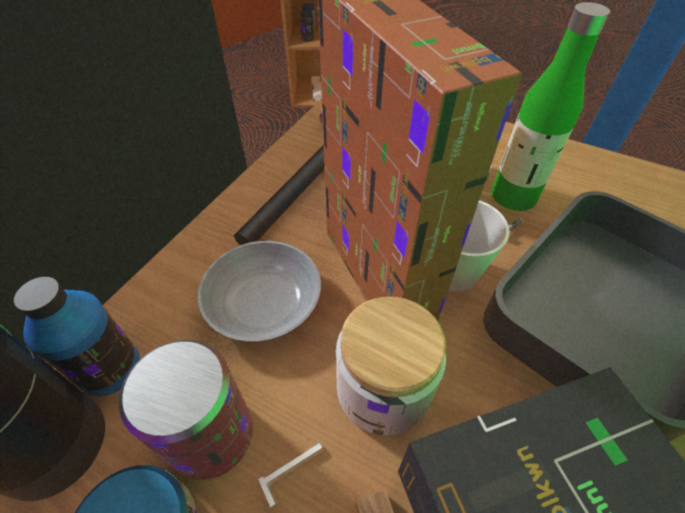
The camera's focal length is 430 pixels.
For this image, determine the depth of the hex key at (x=282, y=472). Answer in metres. A rough figure will do. 0.35m
Guess how far the jar at (x=389, y=364) is from the lens. Answer in metres. A rough figure will do. 0.32m
Check the photo: how much farther is the bottle at (x=76, y=336) than the box at (x=406, y=141) in metres? A rough figure will do. 0.07m
Report the depth value at the point at (x=675, y=374). Answer in metres. A rough figure will do. 0.41m
distance from camera to the point at (x=276, y=272) in metres? A rough figure will do. 0.48m
For this image, determine the depth of the point at (x=376, y=360). Answer in metres. A rough figure will do. 0.32m
Tell me how far it is between the hex key at (x=282, y=472) and the box at (x=406, y=141). Answer in metres. A rough figure will do. 0.28m
